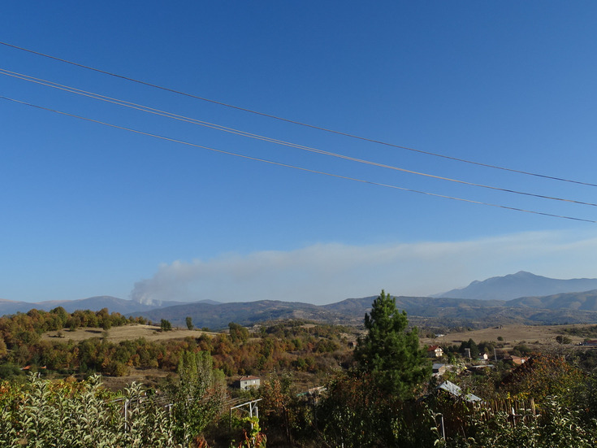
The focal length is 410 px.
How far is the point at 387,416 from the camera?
9.46m

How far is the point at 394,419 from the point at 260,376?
42420mm

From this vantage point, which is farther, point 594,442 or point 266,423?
point 266,423

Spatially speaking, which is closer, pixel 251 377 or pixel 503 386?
pixel 503 386

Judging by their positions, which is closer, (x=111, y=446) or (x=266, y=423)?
(x=111, y=446)

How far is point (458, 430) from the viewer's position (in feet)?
25.1

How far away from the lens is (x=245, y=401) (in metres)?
15.7

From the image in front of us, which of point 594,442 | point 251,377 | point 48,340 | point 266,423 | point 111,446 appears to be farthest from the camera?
point 48,340

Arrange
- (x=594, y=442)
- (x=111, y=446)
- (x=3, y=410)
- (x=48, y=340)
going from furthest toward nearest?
(x=48, y=340) > (x=594, y=442) > (x=3, y=410) > (x=111, y=446)

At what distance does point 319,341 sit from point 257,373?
71.6ft

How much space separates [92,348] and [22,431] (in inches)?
2008

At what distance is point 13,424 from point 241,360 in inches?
2093

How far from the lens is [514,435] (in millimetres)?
5186

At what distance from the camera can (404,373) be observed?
65.6 ft

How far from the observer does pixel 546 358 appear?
65.1ft

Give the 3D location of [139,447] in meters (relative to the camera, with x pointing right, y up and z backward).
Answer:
(-1.48, -2.08, -3.75)

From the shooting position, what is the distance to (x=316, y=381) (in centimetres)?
3989

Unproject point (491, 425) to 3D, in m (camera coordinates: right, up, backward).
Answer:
(3.14, -3.31, -6.69)

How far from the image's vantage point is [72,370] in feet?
142

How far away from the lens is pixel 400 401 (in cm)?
1022

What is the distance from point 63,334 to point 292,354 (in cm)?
3251

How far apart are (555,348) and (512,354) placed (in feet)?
127

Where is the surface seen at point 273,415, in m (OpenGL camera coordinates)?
(-0.80, -6.08, -12.85)
